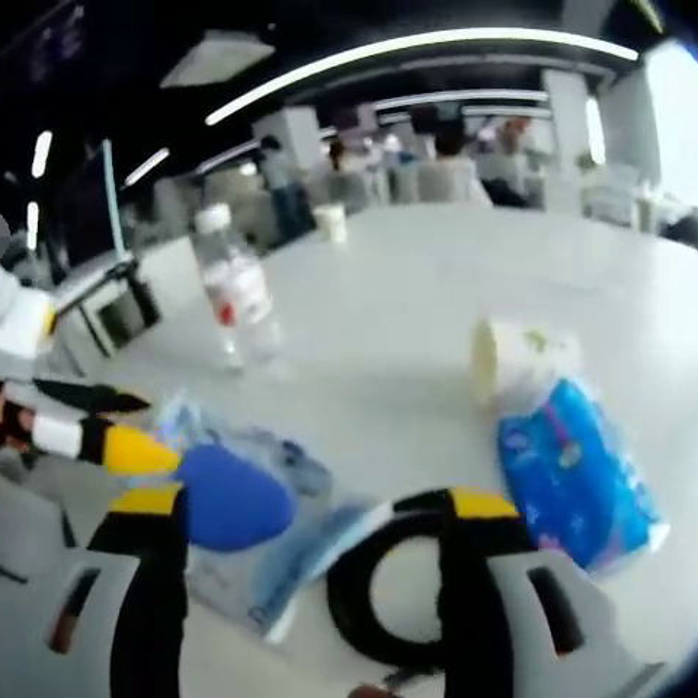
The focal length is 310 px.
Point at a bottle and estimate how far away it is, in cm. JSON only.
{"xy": [230, 268], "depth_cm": 26.5}
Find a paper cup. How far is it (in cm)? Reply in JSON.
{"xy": [521, 359], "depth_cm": 17.8}
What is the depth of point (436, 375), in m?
0.263
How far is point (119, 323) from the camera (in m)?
1.618
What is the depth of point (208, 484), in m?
0.203
